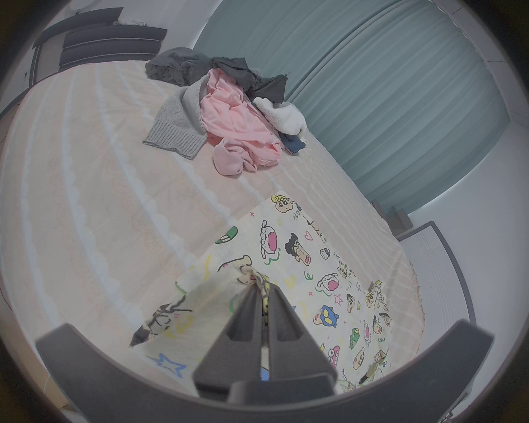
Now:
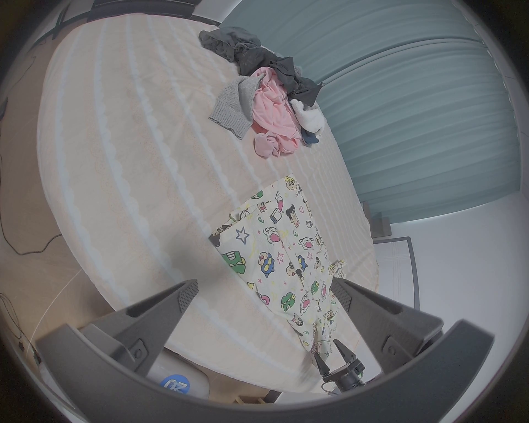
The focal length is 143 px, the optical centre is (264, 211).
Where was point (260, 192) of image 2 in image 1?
[233, 230]
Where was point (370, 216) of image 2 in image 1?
[384, 214]
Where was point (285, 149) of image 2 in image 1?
[262, 159]
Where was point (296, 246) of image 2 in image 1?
[314, 296]
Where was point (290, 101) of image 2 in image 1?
[253, 101]
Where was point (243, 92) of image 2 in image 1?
[188, 103]
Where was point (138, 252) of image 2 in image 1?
out of view
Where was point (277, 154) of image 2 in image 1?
[254, 168]
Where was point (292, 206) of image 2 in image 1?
[292, 235]
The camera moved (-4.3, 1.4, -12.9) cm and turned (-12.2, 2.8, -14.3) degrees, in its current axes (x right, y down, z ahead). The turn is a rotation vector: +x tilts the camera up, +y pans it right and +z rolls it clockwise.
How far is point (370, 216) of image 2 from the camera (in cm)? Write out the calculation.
Same point in image 1: (384, 214)
Lens distortion: too large to triangulate
Depth by eye: about 149.9 cm
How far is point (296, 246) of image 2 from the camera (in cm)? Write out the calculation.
Same point in image 1: (314, 296)
Lens distortion: too large to triangulate
Depth by eye: about 36.0 cm
